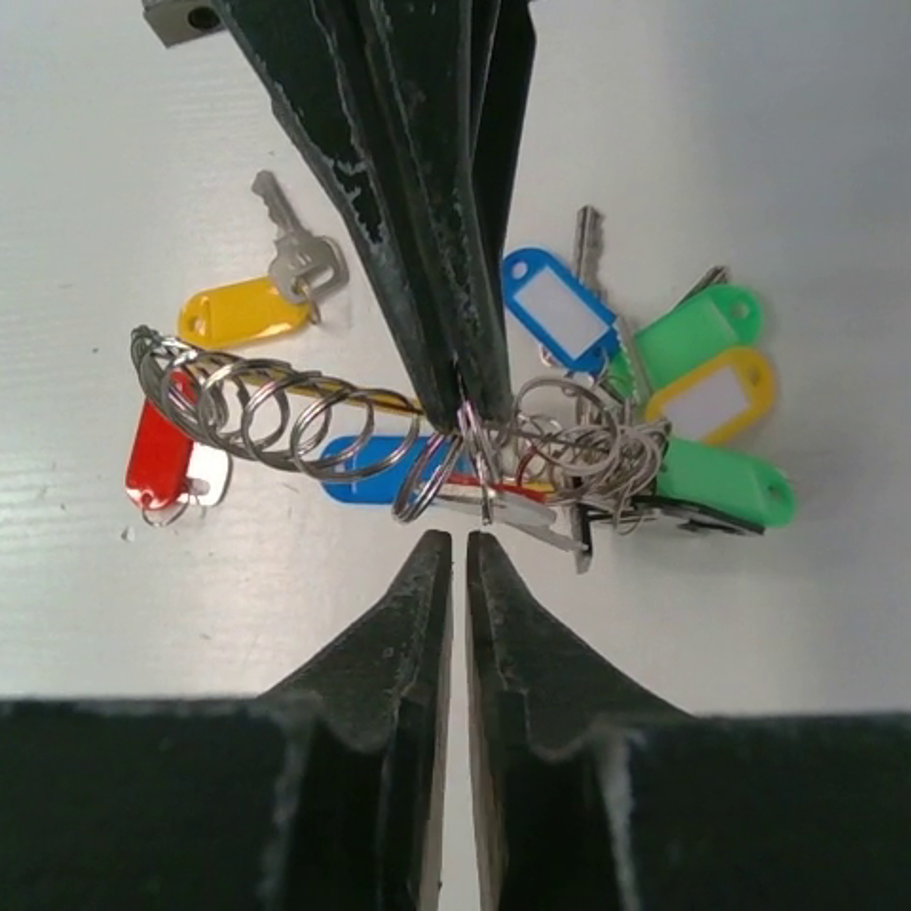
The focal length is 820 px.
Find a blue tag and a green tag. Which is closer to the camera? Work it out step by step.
Blue tag: pixel (557, 308), depth ≈ 25.8 cm
Green tag: pixel (718, 479), depth ≈ 21.3 cm
Compare the depths: 21.3 < 25.8
Closer to the camera: green tag
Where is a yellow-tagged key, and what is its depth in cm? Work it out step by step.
Location: (718, 397)
Edges: (696, 369), (735, 434)
Size in the image = √((735 − 696)² + (434 − 369)²) = 76 px
Actual size ≈ 2.2 cm
Depth = focal length × actual size / size in the image = 820 × 2.2 / 76 = 23.7 cm
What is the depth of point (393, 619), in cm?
10.4
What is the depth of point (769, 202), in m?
0.253
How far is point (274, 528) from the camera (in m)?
0.274
